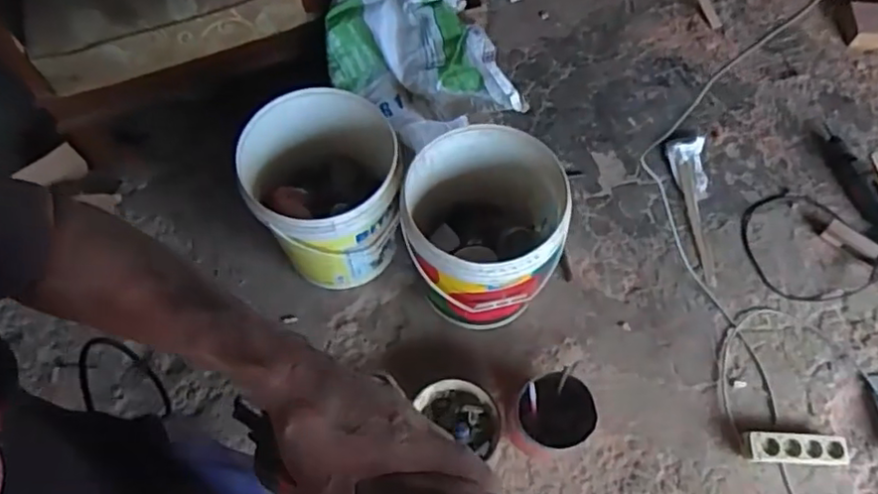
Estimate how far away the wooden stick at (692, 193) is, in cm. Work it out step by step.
Edges: (698, 135), (710, 285)
Physical size ≈ 36.7 cm
Apparent size = √((710 − 698)² + (285 − 135)²) = 150 px
Focal length ≈ 640 px
Distance from the camera = focal length × physical size / apparent size = 640 × 36.7 / 150 = 156.6 cm
